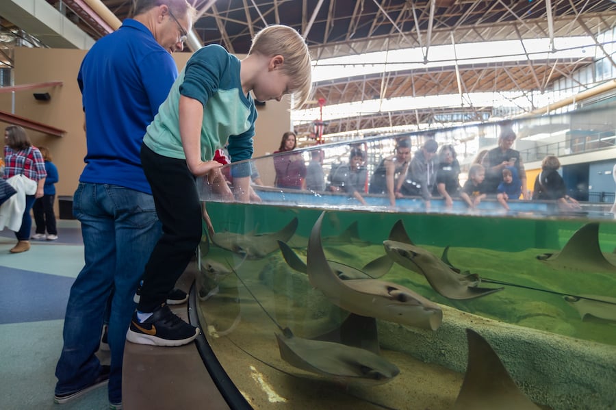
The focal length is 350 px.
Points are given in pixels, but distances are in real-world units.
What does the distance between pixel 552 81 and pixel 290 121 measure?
16.9 metres

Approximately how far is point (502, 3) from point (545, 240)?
11110 mm

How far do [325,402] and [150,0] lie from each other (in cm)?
112

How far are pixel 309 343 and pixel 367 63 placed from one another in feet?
38.7

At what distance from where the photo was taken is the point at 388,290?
0.48 meters

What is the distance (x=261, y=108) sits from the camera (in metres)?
5.50

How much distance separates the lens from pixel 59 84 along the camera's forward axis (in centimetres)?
545

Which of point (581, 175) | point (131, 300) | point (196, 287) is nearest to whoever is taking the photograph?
point (581, 175)

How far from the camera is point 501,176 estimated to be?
50 centimetres

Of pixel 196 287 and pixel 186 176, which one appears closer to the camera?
pixel 186 176

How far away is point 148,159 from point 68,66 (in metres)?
6.19

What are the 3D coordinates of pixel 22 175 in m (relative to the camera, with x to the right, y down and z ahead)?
(-2.43, -0.25, 2.98)

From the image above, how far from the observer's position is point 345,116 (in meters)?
17.6

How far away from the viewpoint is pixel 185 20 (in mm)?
1013

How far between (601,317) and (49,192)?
4.54 metres

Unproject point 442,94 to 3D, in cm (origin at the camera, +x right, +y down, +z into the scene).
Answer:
(620, -508, 1611)

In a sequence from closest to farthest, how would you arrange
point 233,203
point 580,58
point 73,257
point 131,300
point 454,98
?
point 233,203 < point 131,300 < point 73,257 < point 580,58 < point 454,98

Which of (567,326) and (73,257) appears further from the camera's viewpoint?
(73,257)

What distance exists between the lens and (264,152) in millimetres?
5594

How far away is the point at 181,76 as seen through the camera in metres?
0.83

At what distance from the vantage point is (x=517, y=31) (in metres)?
10.4

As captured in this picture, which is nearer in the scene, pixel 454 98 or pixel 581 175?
pixel 581 175

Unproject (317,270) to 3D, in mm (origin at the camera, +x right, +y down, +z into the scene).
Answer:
(14, 98, 526)
